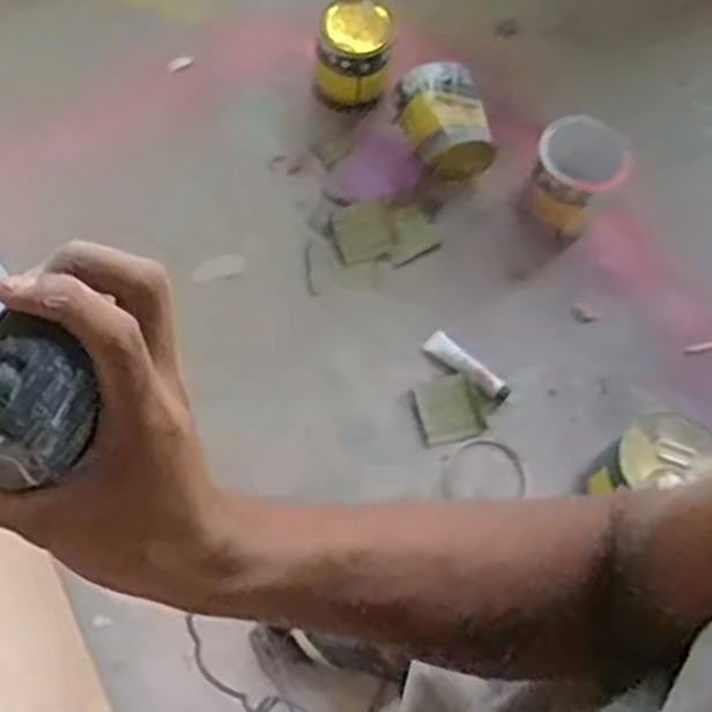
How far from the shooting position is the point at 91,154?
187.3 cm

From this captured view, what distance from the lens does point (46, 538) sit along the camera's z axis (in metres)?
0.334

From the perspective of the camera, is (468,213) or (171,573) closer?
(171,573)

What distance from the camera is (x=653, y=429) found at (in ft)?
4.768

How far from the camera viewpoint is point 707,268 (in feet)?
6.059

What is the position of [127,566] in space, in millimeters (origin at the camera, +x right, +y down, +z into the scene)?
(-92, 84, 347)

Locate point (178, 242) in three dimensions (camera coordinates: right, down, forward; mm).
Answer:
(-417, -266, 1963)

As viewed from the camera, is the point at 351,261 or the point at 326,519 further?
the point at 351,261

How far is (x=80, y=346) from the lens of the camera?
29.3 centimetres

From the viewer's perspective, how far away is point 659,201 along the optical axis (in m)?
1.772

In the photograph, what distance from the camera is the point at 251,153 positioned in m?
1.809

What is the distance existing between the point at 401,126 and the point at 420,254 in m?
0.263

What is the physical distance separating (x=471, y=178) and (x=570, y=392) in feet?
1.528

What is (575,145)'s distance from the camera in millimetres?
1679

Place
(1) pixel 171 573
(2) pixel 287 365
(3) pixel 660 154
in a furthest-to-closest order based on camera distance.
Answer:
(3) pixel 660 154, (2) pixel 287 365, (1) pixel 171 573

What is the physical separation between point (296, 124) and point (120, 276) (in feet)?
5.043

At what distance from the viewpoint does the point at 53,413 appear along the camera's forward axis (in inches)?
11.51

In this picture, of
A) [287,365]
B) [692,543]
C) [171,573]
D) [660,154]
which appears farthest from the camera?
[660,154]

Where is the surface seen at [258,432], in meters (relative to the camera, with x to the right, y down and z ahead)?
(-0.180, 0.138, 1.579)

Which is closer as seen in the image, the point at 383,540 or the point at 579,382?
the point at 383,540

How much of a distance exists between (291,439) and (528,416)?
0.441 metres

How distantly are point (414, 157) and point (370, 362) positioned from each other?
43.6 cm

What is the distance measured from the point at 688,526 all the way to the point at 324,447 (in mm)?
1201
